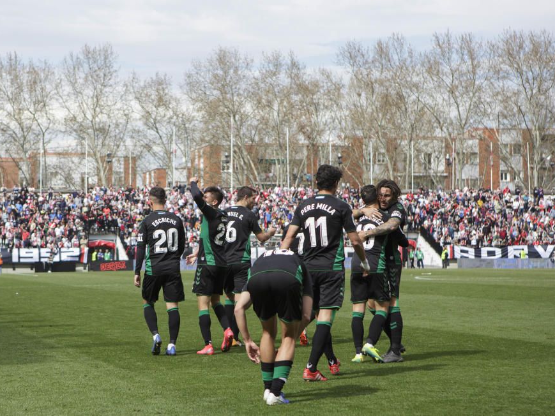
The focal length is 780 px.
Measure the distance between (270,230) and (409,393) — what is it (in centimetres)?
328

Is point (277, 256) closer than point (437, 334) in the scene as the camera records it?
Yes

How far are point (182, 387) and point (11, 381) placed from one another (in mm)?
1839

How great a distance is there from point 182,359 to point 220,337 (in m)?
2.38

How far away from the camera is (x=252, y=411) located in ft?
21.4

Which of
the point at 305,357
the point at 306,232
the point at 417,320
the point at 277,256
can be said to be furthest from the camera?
the point at 417,320

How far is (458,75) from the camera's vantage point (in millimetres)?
68576

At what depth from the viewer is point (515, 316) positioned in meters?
15.0

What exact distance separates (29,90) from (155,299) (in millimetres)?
68859

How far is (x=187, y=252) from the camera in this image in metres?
46.6

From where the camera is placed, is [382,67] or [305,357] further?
[382,67]

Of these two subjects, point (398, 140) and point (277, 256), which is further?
point (398, 140)

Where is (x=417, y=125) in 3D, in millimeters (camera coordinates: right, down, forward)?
(13443, -7950, 75430)

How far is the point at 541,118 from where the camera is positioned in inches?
2764

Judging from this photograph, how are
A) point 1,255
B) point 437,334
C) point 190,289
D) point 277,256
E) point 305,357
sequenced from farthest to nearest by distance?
point 1,255
point 190,289
point 437,334
point 305,357
point 277,256

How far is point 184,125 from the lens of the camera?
7655 cm

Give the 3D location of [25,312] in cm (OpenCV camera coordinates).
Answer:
(-527, 220, 1633)

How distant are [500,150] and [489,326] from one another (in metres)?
62.6

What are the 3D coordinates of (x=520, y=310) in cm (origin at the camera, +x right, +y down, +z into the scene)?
(502, 212, 1626)

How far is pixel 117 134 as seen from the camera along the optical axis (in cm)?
7830

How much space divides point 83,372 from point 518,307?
11237 millimetres

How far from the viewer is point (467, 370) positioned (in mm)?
8549

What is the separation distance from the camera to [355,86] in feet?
238
